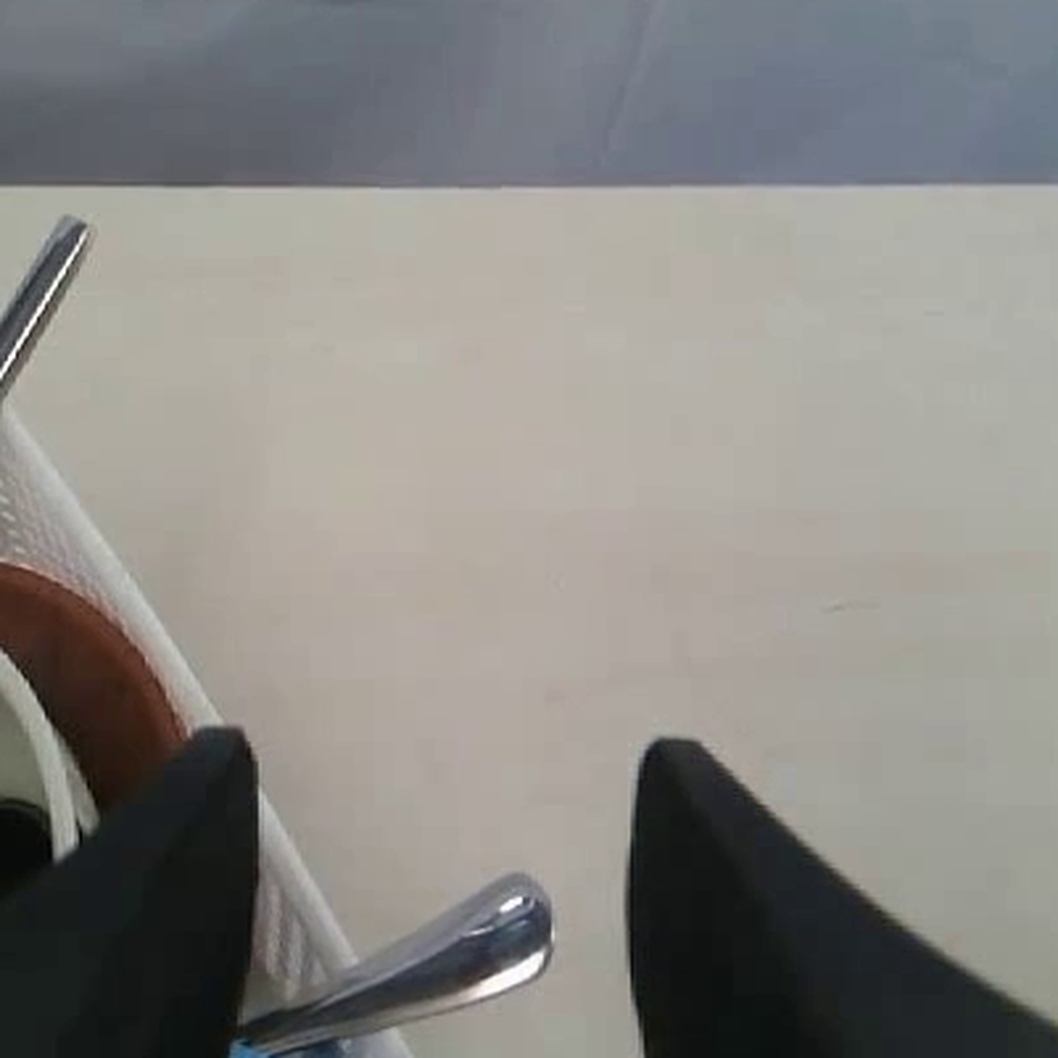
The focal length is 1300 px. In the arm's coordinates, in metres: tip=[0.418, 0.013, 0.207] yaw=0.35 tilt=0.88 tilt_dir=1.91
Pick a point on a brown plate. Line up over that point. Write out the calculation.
Brown plate: pixel (104, 697)
Where the gripper would land: (400, 1039)
Gap right in the picture ≈ -0.067 m
Gap up in the picture ≈ 0.076 m
Picture right, in the arm's axes = (cos(yaw), sin(yaw)) = (cos(0.35), sin(0.35)) = (0.939, 0.343)
Picture up, in the arm's axes = (-sin(yaw), cos(yaw)) = (-0.343, 0.939)
Move = gap right × picture right + gap up × picture up = -0.067 × (0.939, 0.343) + 0.076 × (-0.343, 0.939) = (-0.089, 0.048) m
Target = tip + move = (0.418, 0.013) + (-0.089, 0.048) = (0.329, 0.061) m
Length of the move = √((-0.089)² + 0.048²) = 0.101 m
Lined up before moving (within 0.02 m)? 0.101 ≥ 0.02, so no
